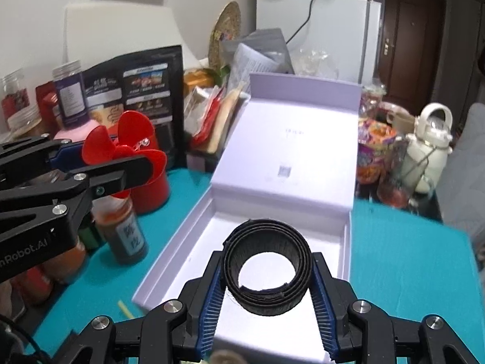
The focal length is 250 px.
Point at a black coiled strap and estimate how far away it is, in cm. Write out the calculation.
Position in the image: (255, 236)
Opposite edges: (221, 260), (311, 274)
Size in pixels = √((311 - 221)² + (274 - 260)²) = 91 px
Physical size ≈ 3.9 cm
Distance from the camera = focal length × physical size / size in pixels = 250 × 3.9 / 91 = 10.7 cm
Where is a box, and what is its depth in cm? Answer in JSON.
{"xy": [287, 164], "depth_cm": 39.3}
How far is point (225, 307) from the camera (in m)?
0.28
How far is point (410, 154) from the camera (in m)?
0.44
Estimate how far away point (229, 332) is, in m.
0.26
